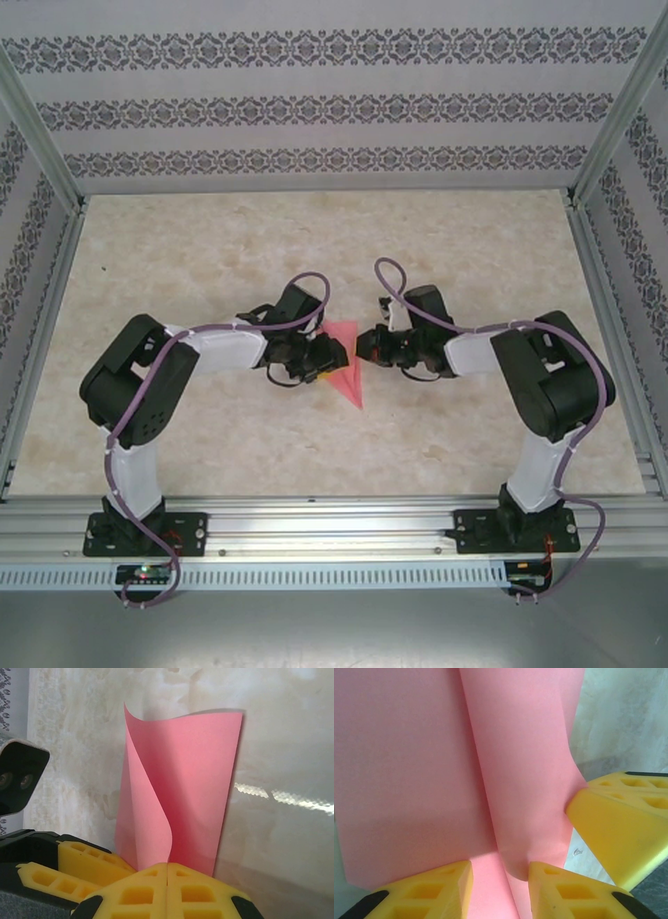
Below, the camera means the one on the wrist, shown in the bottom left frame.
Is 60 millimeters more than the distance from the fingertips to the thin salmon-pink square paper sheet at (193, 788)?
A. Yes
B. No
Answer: A. Yes
